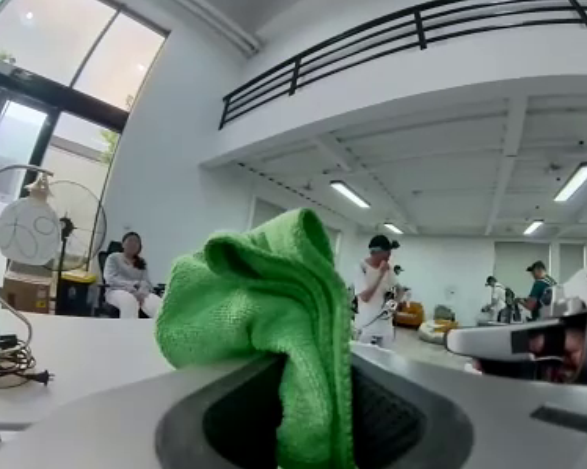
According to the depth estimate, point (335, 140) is 2.73 m from the camera.
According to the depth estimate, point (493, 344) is 0.16 m from the camera.
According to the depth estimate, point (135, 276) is 2.06 m from the camera.
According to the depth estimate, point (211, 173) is 3.69 m from the camera.
